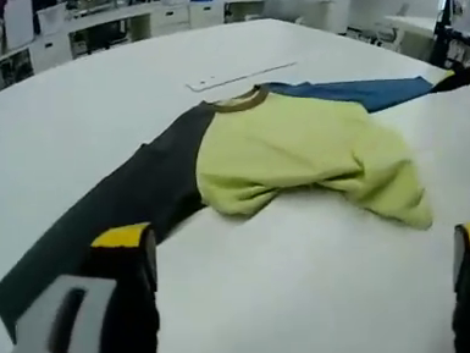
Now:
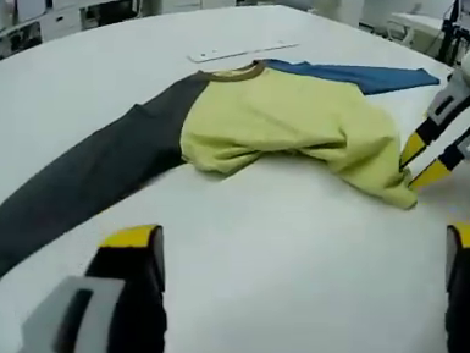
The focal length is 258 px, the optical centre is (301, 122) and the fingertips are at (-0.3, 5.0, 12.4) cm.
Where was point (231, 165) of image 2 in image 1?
[252, 205]
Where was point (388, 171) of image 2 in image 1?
[407, 193]
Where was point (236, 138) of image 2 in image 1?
[252, 176]
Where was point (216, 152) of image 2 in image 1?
[235, 192]
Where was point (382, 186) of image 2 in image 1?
[401, 208]
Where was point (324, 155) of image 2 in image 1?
[342, 186]
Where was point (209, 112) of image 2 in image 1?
[220, 149]
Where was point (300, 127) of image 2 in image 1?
[315, 158]
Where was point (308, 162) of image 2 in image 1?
[327, 195]
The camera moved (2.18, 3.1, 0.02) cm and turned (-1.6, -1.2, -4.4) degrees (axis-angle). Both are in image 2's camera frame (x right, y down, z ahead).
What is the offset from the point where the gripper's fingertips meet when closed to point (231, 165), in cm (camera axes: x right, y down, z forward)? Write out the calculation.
Same point in image 1: (252, 205)
Lens distortion: too large to triangulate
Depth by eye: about 25.9 cm
Right of the camera: about -7.3 cm
Down from the camera: about 4.5 cm
From the fingertips = (right, down, depth) - fingertips = (-7.3, 4.5, 25.9) - (-0.3, 5.0, 12.4) = (-7.0, -0.5, 13.5) cm
Between the fingers? no
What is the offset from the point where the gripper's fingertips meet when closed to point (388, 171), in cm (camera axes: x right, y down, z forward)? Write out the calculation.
Same point in image 1: (407, 193)
Lens distortion: too large to triangulate
Depth by eye: about 25.3 cm
Right of the camera: about 9.0 cm
Down from the camera: about 5.1 cm
From the fingertips = (right, down, depth) - fingertips = (9.0, 5.1, 25.3) - (-0.3, 5.0, 12.4) = (9.3, 0.1, 12.9) cm
Between the fingers? no
